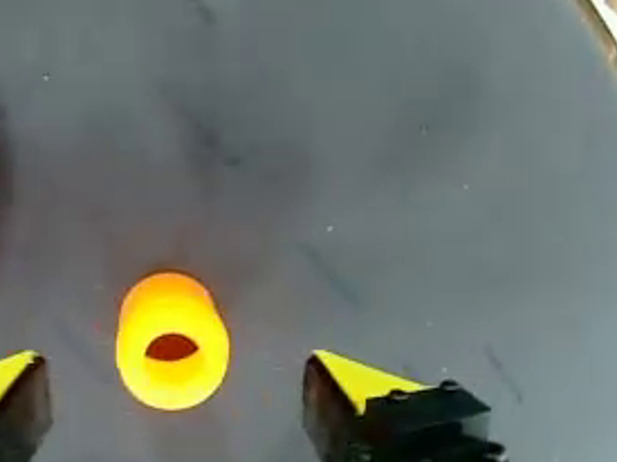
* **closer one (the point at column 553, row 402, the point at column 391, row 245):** point at column 391, row 245
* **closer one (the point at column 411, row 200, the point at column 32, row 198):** point at column 32, row 198
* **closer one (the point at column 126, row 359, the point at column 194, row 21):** point at column 126, row 359
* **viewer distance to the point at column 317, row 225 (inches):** 6.8
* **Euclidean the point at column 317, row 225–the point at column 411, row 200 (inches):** 1.6
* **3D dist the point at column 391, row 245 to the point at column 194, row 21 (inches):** 4.4
